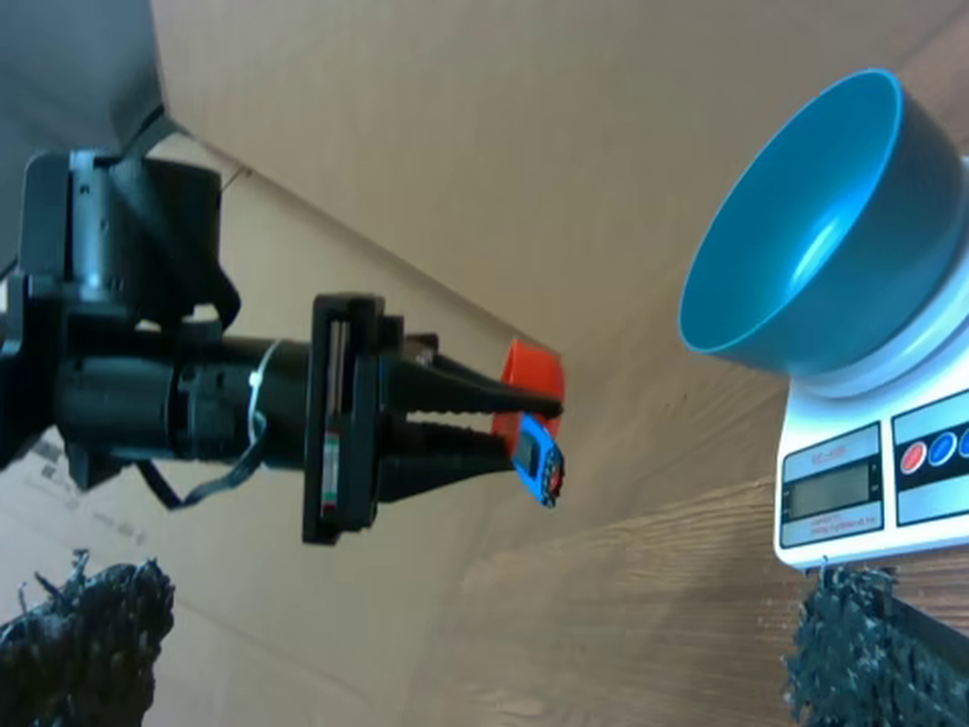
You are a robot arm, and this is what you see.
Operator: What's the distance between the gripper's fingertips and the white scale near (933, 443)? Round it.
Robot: 0.28 m from the fingertips.
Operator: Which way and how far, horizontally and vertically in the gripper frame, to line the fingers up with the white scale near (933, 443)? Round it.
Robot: Shift 0.20 m right and 0.08 m down.
